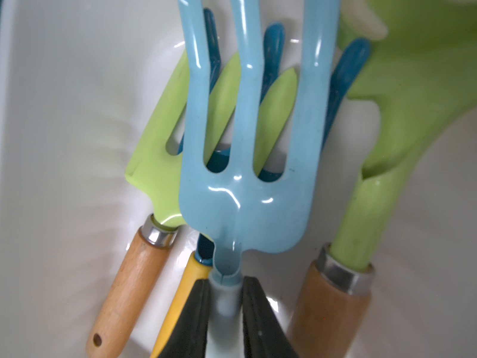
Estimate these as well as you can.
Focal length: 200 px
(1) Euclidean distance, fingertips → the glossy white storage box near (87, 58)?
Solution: 0.114 metres
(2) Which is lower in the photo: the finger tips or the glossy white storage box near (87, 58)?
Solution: the finger tips
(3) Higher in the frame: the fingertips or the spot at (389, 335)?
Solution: the fingertips
